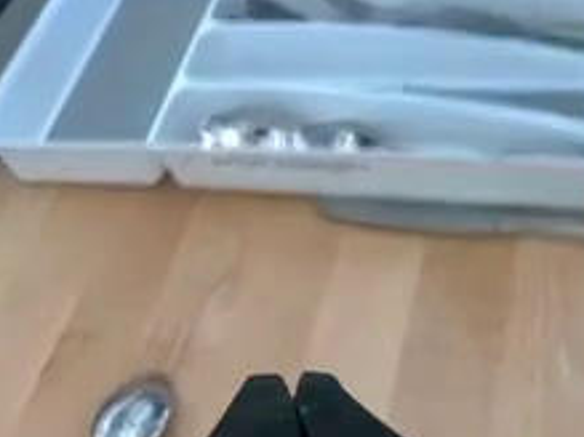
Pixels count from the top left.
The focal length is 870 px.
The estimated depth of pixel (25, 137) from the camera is 22.3 in.
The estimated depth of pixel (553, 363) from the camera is 16.4 in.
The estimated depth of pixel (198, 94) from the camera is 21.0 in.
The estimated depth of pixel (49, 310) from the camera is 19.1 in.
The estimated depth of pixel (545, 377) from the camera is 16.3 in.
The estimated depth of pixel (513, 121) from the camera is 19.6 in.
